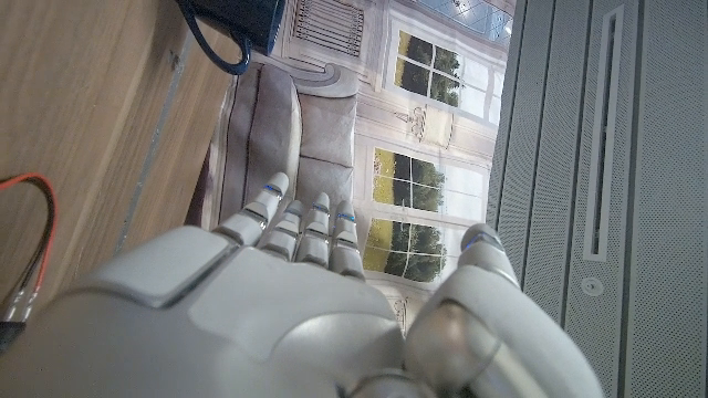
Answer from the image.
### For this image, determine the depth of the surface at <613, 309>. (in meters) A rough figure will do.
1.00 m

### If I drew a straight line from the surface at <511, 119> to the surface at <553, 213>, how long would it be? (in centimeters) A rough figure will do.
67 cm

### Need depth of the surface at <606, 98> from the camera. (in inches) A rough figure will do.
47 in

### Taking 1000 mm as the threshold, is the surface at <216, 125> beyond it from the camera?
no

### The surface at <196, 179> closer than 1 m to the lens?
yes

